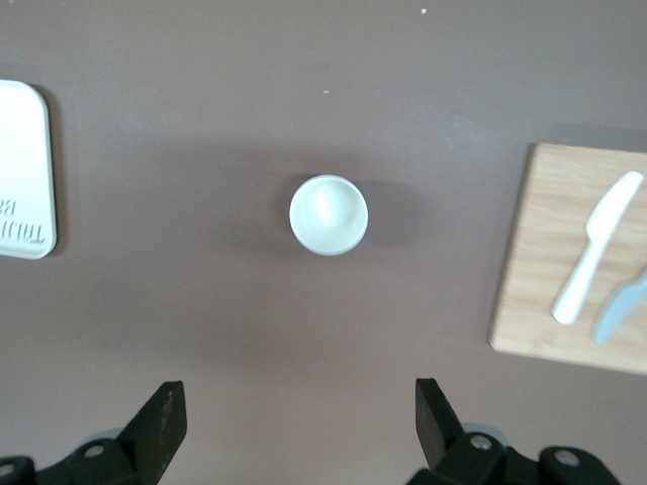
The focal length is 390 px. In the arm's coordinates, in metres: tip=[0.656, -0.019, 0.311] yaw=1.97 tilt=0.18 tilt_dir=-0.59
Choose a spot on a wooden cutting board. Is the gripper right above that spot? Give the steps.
Wooden cutting board: at (550, 273)
Where the gripper would land: (353, 239)
Offset right in the image ≈ 0.218 m
Offset up in the image ≈ -0.032 m
Image right, in the arm's axes = (cos(yaw), sin(yaw)) = (cos(1.97), sin(1.97)) = (-0.389, 0.921)
Image up, in the arm's axes = (-sin(yaw), cos(yaw)) = (-0.921, -0.389)
Move = offset right × image right + offset up × image up = 0.218 × (-0.389, 0.921) + (-0.032) × (-0.921, -0.389) = (-0.055, 0.213) m
Target = tip + move = (0.656, -0.019) + (-0.055, 0.213) = (0.601, 0.194) m
Length of the move = √((-0.055)² + 0.213²) = 0.220 m
Lined up (within 0.02 m)? 0.220 ≥ 0.02, so no
